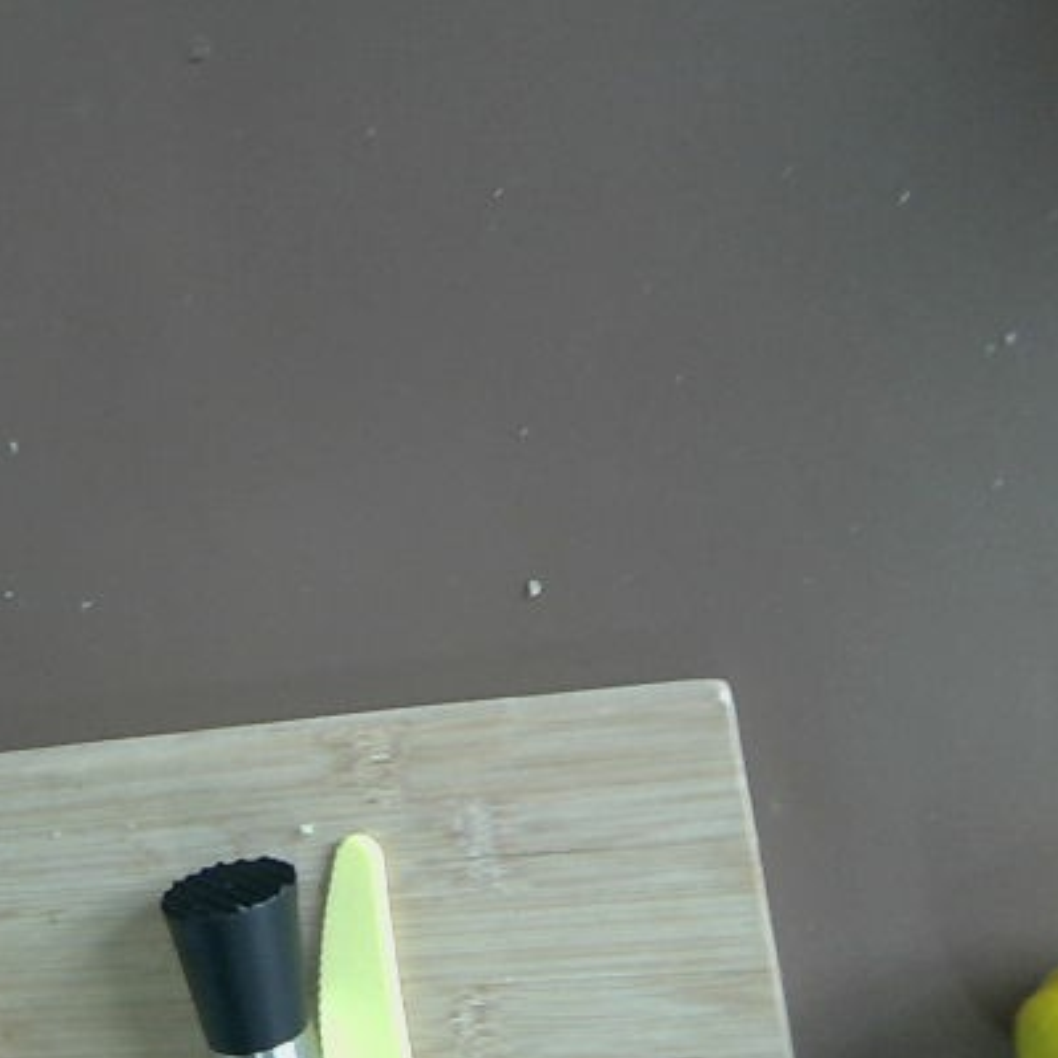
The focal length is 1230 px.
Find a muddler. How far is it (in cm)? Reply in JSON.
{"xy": [234, 932], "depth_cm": 26.8}
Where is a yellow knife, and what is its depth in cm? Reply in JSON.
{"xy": [356, 971], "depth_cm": 28.5}
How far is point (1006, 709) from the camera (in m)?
0.28
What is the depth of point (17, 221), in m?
0.32
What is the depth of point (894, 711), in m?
0.28
